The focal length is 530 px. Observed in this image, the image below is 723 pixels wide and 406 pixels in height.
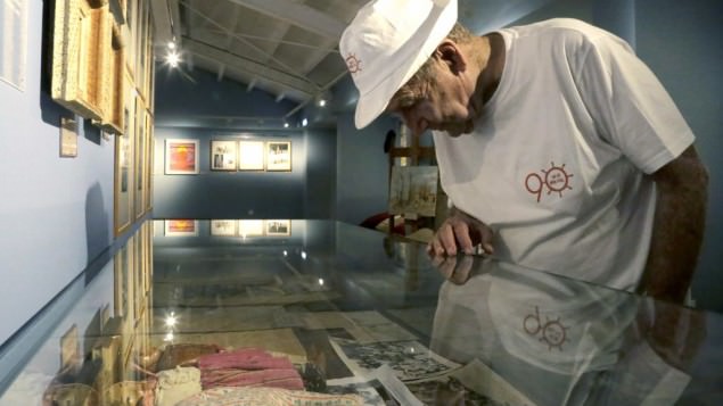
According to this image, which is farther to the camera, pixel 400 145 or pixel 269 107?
pixel 269 107

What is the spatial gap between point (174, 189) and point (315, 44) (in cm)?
587

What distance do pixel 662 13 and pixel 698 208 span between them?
6.55 ft

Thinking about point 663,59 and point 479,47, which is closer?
point 479,47

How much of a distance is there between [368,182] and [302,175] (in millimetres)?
3207

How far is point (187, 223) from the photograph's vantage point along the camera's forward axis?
7.40 feet

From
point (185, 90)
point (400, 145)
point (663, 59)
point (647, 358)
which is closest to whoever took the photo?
point (647, 358)

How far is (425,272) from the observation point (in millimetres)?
1112

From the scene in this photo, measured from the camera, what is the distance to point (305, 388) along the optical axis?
0.49 meters

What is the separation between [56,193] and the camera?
1.07 meters

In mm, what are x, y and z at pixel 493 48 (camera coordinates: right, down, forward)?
(279, -327, 1126)

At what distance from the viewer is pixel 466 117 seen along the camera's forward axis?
3.56 ft

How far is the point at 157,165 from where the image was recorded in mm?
11000

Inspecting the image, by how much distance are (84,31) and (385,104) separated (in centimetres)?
75

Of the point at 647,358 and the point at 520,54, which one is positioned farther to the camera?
the point at 520,54

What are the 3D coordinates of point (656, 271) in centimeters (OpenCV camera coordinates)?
(54, 12, 97)

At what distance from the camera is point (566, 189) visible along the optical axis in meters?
1.04

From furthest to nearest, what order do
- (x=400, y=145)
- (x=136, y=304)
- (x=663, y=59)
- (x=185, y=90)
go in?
(x=185, y=90), (x=400, y=145), (x=663, y=59), (x=136, y=304)

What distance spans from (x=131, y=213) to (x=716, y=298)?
287cm

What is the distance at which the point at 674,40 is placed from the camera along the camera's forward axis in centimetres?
251

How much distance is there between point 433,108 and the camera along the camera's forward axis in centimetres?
103

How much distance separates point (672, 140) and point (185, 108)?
422 inches

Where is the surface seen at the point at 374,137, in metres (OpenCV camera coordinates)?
(0.21, -1.10, 8.88)
